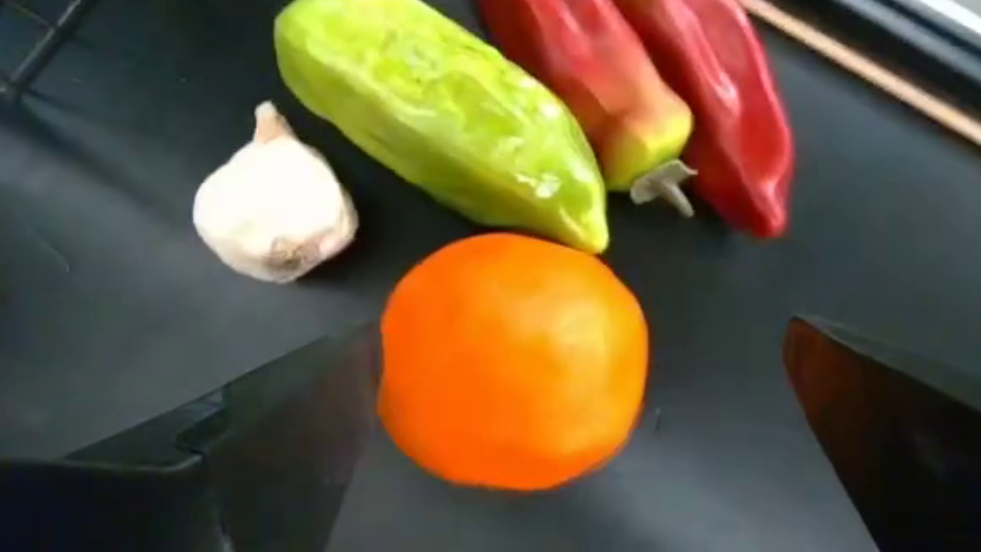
Operator: Looking at a see-through print of this image from the printed side, is the orange at (x=516, y=361) to the left or right of the white garlic?
Robot: right
Operator: If the green cucumber and the white garlic are sorted by x with reverse=True, which ends up last, the green cucumber or the white garlic?
Robot: the white garlic
Operator: Which is nearer to bumping into the top border of the picture: the white garlic or the orange at (x=516, y=361)?
Robot: the white garlic
